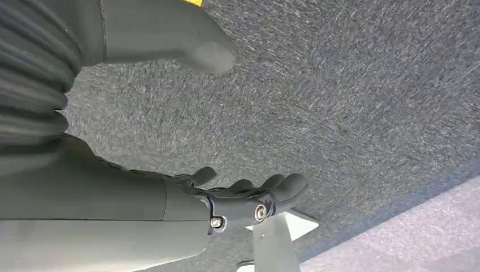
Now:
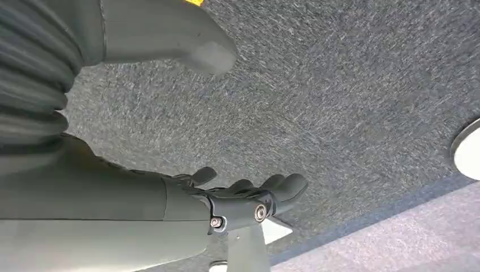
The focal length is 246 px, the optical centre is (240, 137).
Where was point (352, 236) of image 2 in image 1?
[383, 225]
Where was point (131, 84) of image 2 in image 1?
[143, 88]
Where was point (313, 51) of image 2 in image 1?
[323, 32]
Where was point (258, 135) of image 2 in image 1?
[274, 127]
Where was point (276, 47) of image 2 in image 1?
[284, 33]
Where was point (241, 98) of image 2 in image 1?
[253, 90]
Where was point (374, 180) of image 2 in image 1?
[401, 164]
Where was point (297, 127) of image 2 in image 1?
[313, 114]
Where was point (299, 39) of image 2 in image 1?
[307, 22]
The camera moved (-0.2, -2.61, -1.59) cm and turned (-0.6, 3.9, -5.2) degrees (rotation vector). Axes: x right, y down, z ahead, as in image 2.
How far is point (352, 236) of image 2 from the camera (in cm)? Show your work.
Same point in image 1: (383, 225)
Lens distortion: small
Corrected for the turn = (383, 225) rotated by (0.6, -3.9, 5.2) degrees = (353, 230)
Disparity in y = 230 - 236 = -6 px, too small to triangulate
Estimated depth ≈ 110.3 cm
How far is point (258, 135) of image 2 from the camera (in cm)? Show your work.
Same point in image 1: (274, 127)
Lens distortion: small
Corrected for the turn = (274, 127) rotated by (0.6, -3.9, 5.2) degrees = (258, 127)
Disparity in y = 127 - 135 = -8 px, too small to triangulate
Estimated depth ≈ 83.1 cm
